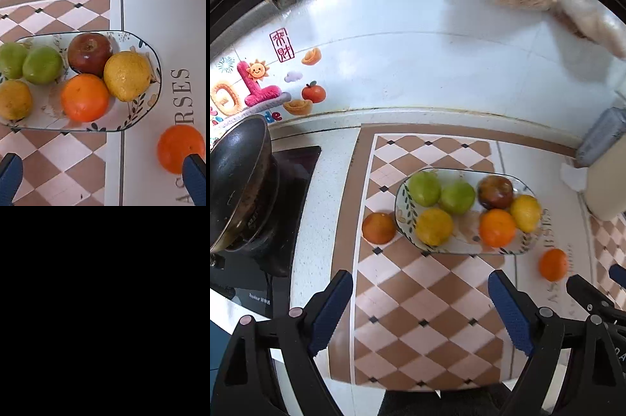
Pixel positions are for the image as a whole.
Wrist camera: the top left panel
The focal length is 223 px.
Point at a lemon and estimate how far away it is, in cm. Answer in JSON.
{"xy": [126, 76], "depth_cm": 26.5}
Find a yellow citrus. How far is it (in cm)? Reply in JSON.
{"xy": [12, 100], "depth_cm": 28.7}
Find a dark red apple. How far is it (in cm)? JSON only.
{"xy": [90, 52], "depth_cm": 28.7}
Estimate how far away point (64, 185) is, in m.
0.290
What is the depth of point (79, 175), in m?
0.292
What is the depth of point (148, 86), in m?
0.280
